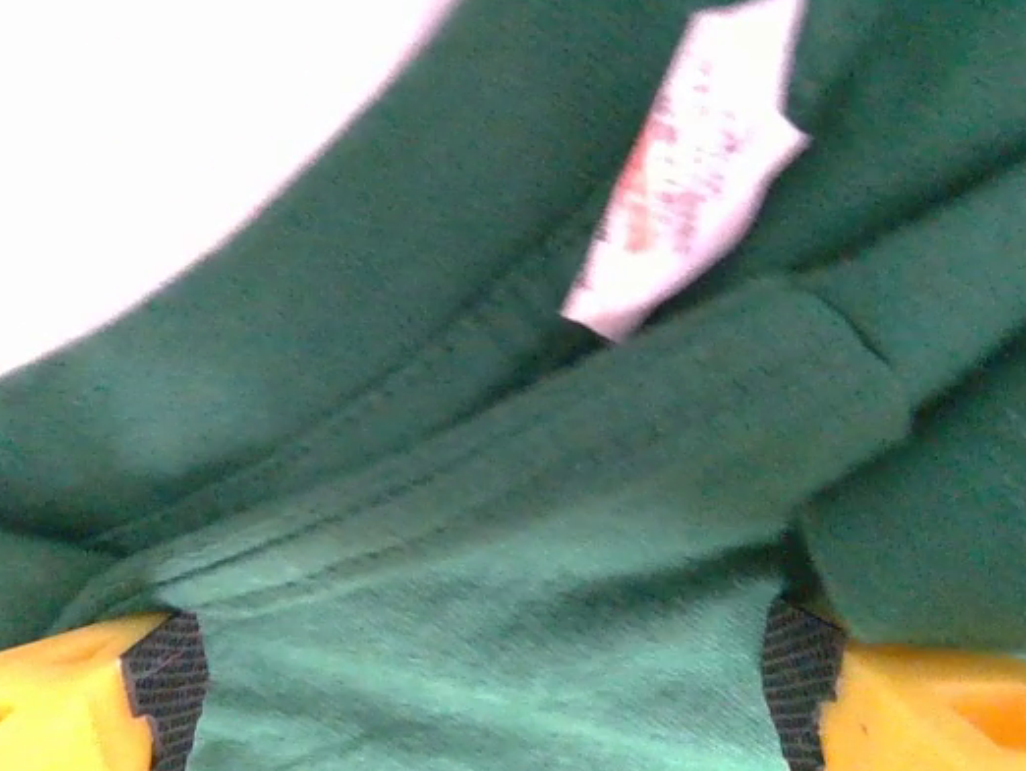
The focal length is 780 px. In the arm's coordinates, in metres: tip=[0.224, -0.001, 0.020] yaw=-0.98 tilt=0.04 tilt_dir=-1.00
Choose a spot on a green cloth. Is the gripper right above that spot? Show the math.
Green cloth: pixel (476, 541)
Going straight down, the gripper lands at: (479, 638)
Gap right in the image ≈ -0.001 m
Gap up in the image ≈ 0.019 m
Image right, in the arm's axes = (cos(yaw), sin(yaw)) = (cos(-0.98), sin(-0.98)) = (0.557, -0.830)
Image up, in the arm's axes = (-sin(yaw), cos(yaw)) = (0.830, 0.557)
Move = gap right · image right + gap up · image up = -0.001 · (0.557, -0.830) + 0.019 · (0.830, 0.557) = (0.015, 0.011) m
Target = tip + move = (0.224, -0.001) + (0.015, 0.011) = (0.239, 0.010) m
Distance to move = √(0.015² + 0.011²) = 0.019 m
Lined up (within 0.02 m)? 0.019 < 0.02, so yes
